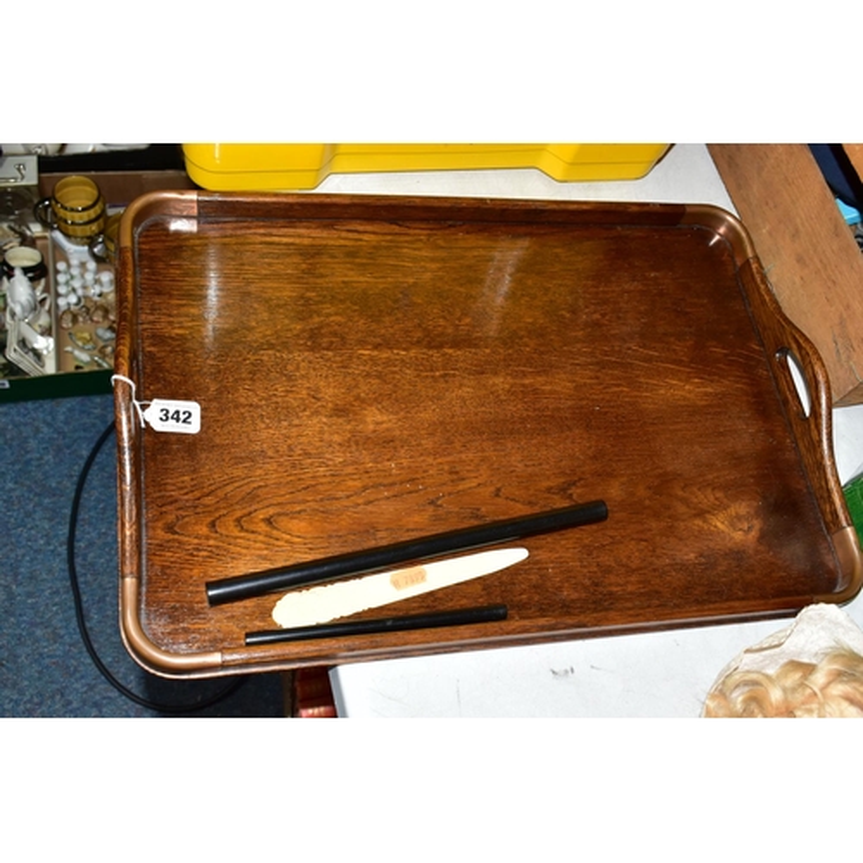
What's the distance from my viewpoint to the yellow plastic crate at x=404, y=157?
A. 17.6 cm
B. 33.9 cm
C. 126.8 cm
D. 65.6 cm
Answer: C
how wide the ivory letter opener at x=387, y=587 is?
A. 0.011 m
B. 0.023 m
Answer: B
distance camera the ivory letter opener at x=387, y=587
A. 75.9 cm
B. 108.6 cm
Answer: B
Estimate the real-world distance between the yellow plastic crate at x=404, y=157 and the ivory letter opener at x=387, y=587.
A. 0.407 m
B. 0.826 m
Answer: A
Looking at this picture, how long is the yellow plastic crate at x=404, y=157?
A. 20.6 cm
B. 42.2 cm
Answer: B
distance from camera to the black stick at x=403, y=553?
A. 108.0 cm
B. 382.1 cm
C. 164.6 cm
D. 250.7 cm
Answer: A
